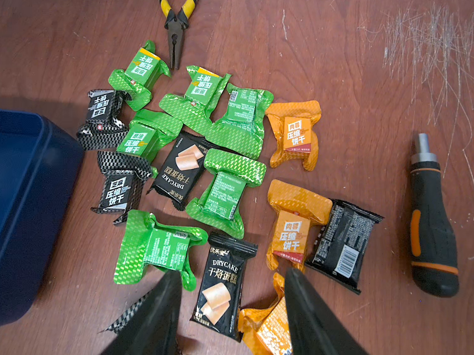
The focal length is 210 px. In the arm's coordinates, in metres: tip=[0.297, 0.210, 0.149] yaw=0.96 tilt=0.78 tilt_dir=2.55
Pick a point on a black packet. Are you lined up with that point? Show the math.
Black packet: pixel (340, 243)
Going straight down, the gripper lands at: (240, 259)
Error right in the picture: about 0.099 m
Error up in the picture: about 0.013 m
Picture right, in the arm's axes = (cos(yaw), sin(yaw)) = (cos(0.96), sin(0.96)) = (0.574, 0.819)
Picture up, in the arm's axes = (-sin(yaw), cos(yaw)) = (-0.819, 0.574)
Move = error right * picture right + error up * picture up = 0.099 * (0.574, 0.819) + 0.013 * (-0.819, 0.574) = (0.046, 0.089) m
Target = tip + move = (0.297, 0.210) + (0.046, 0.089) = (0.343, 0.299) m
Length of the move = sqrt(0.046^2 + 0.089^2) = 0.100 m
Lined up (within 0.02 m)? 0.100 >= 0.02, so no
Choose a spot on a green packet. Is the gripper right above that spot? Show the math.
Green packet: pixel (157, 243)
Going straight down, the gripper lands at: (240, 259)
Error right in the picture: about -0.085 m
Error up in the picture: about 0.013 m
Picture right, in the arm's axes = (cos(yaw), sin(yaw)) = (cos(0.96), sin(0.96)) = (0.574, 0.819)
Picture up, in the arm's axes = (-sin(yaw), cos(yaw)) = (-0.819, 0.574)
Move = error right * picture right + error up * picture up = -0.085 * (0.574, 0.819) + 0.013 * (-0.819, 0.574) = (-0.059, -0.062) m
Target = tip + move = (0.297, 0.210) + (-0.059, -0.062) = (0.238, 0.148) m
Length of the move = sqrt((-0.059)^2 + (-0.062)^2) = 0.086 m
Lined up (within 0.02 m)? 0.086 >= 0.02, so no
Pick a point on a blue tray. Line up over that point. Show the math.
Blue tray: pixel (11, 160)
Going straight down, the gripper lands at: (240, 259)
Error right in the picture: about -0.284 m
Error up in the picture: about 0.101 m
Picture right, in the arm's axes = (cos(yaw), sin(yaw)) = (cos(0.96), sin(0.96)) = (0.574, 0.819)
Picture up, in the arm's axes = (-sin(yaw), cos(yaw)) = (-0.819, 0.574)
Move = error right * picture right + error up * picture up = -0.284 * (0.574, 0.819) + 0.101 * (-0.819, 0.574) = (-0.246, -0.175) m
Target = tip + move = (0.297, 0.210) + (-0.246, -0.175) = (0.051, 0.035) m
Length of the move = sqrt((-0.246)^2 + (-0.175)^2) = 0.302 m
Lined up already (within 0.02 m)? 0.302 >= 0.02, so no
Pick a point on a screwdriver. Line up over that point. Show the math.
Screwdriver: pixel (432, 235)
Going straight down, the gripper lands at: (240, 259)
Error right in the picture: about 0.180 m
Error up in the picture: about 0.021 m
Picture right, in the arm's axes = (cos(yaw), sin(yaw)) = (cos(0.96), sin(0.96)) = (0.574, 0.819)
Picture up, in the arm's axes = (-sin(yaw), cos(yaw)) = (-0.819, 0.574)
Move = error right * picture right + error up * picture up = 0.180 * (0.574, 0.819) + 0.021 * (-0.819, 0.574) = (0.086, 0.159) m
Target = tip + move = (0.297, 0.210) + (0.086, 0.159) = (0.383, 0.369) m
Length of the move = sqrt(0.086^2 + 0.159^2) = 0.181 m
Lined up already (within 0.02 m)? 0.181 >= 0.02, so no
